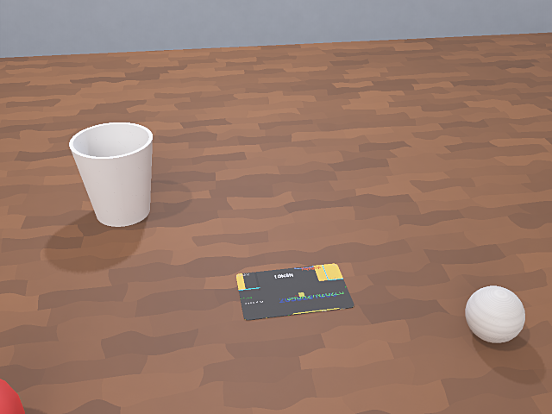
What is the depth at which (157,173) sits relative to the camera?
1.985 ft

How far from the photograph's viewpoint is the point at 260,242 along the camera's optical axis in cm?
50.4

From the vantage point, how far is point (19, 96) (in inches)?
30.72

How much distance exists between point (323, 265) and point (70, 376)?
213 mm

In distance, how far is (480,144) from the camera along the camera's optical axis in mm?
670

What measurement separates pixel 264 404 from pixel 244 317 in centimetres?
7.9

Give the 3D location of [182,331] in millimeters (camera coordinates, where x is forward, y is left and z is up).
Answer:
(413, 68, -91)

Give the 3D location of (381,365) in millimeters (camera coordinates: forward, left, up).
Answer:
(389, -72, -109)

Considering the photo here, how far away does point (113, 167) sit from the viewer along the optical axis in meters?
0.479

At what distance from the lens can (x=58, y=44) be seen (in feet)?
10.979

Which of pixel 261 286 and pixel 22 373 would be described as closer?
pixel 22 373

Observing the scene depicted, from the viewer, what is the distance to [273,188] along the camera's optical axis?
58.2 centimetres

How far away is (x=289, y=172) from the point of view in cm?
60.9

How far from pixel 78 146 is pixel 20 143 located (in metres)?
0.197

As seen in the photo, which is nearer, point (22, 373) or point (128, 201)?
point (22, 373)

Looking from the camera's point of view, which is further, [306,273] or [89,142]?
[89,142]

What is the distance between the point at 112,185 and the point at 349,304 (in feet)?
0.742
